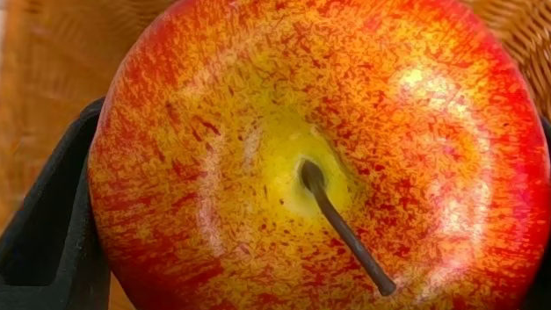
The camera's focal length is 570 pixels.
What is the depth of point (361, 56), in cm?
7.7
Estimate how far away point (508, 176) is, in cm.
7.7
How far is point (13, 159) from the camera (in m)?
0.24
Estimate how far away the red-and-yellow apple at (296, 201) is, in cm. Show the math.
Real span ≈ 6.6 cm
Endpoints: (137, 309), (509, 58)
Span in pixels = √((509 - 137)² + (309 - 58)²) = 449 px
Distance = focal length · real span / span in pixels = 570 · 6.6 / 449 = 8.4 cm
